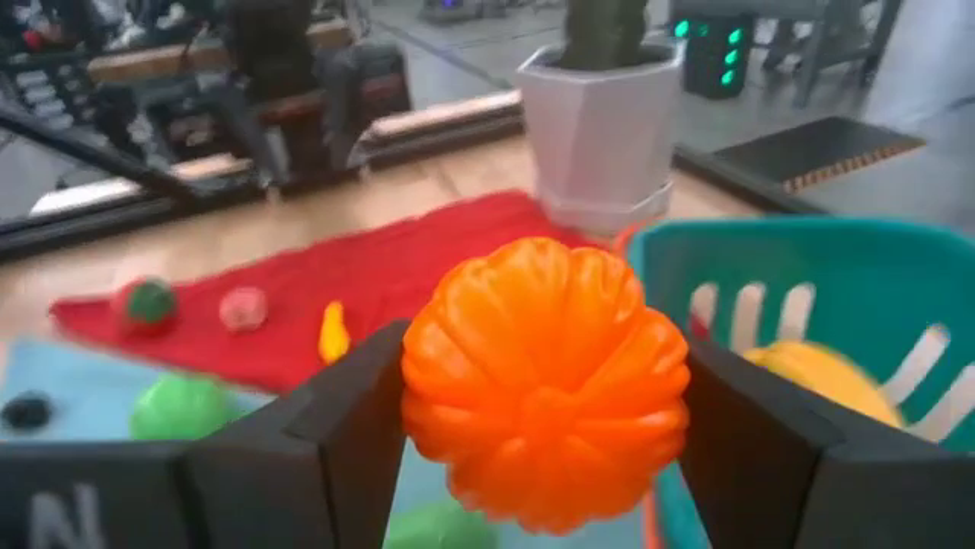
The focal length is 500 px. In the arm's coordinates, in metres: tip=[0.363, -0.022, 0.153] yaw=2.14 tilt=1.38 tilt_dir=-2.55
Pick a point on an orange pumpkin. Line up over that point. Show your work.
Orange pumpkin: at (537, 380)
Going straight down, the gripper lands at: (536, 358)
Gap right in the image ≈ -0.001 m
Gap up in the image ≈ -0.022 m
Image right, in the arm's axes = (cos(yaw), sin(yaw)) = (cos(2.14), sin(2.14)) = (-0.539, 0.842)
Image up, in the arm's axes = (-sin(yaw), cos(yaw)) = (-0.842, -0.539)
Move = gap right * image right + gap up * image up = -0.001 * (-0.539, 0.842) + (-0.022) * (-0.842, -0.539) = (0.019, 0.011) m
Goal = tip + move = (0.363, -0.022) + (0.019, 0.011) = (0.382, -0.011) m
Distance to move = sqrt(0.019^2 + 0.011^2) = 0.022 m
Lined up to begin with (within 0.02 m)? 0.022 >= 0.02, so no
